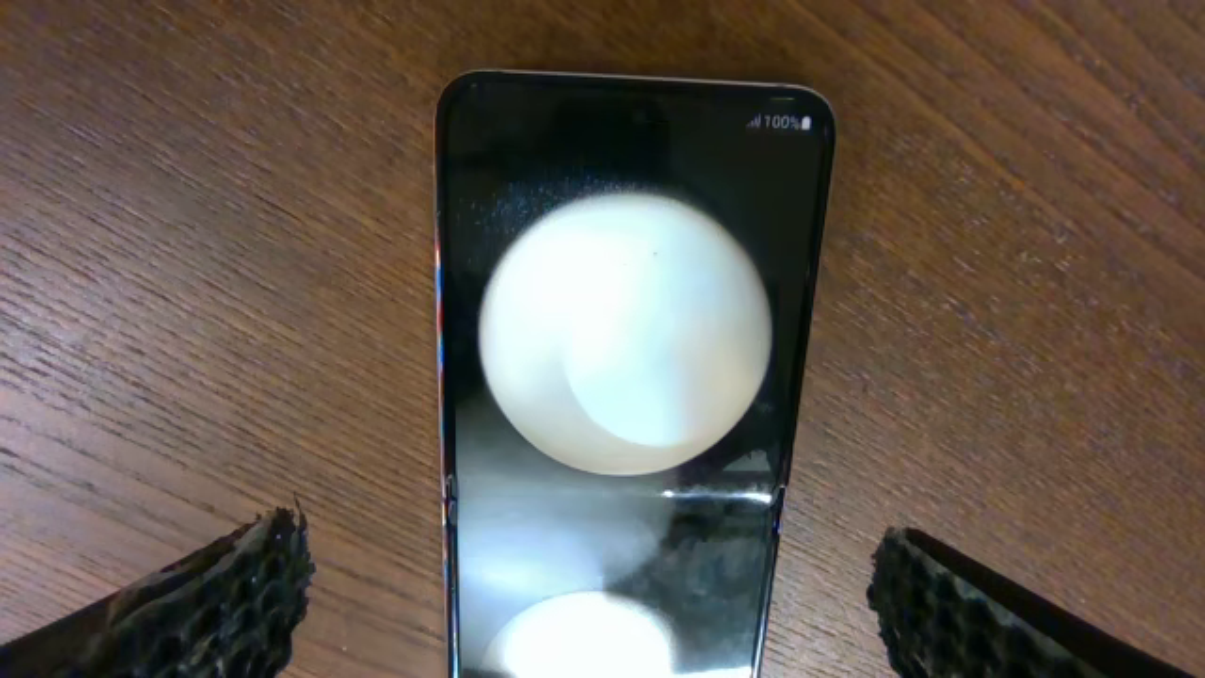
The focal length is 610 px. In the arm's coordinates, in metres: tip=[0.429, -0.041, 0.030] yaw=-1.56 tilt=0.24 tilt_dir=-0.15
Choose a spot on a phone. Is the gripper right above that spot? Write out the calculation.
Phone: at (616, 468)
Going straight down, the gripper lands at: (593, 468)
Error right in the picture ≈ 0.005 m
Error up in the picture ≈ 0.000 m
Picture right, in the arm's axes = (cos(yaw), sin(yaw)) = (cos(-1.56), sin(-1.56)) = (0.011, -1.000)
Picture up, in the arm's axes = (-sin(yaw), cos(yaw)) = (1.000, 0.011)
Move = error right * picture right + error up * picture up = 0.005 * (0.011, -1.000) + 0.000 * (1.000, 0.011) = (0.000, -0.005) m
Target = tip + move = (0.429, -0.041) + (0.000, -0.005) = (0.429, -0.046) m
Length of the move = sqrt(0.000^2 + (-0.005)^2) = 0.005 m
Lined up (within 0.02 m)? 0.005 < 0.02, so yes
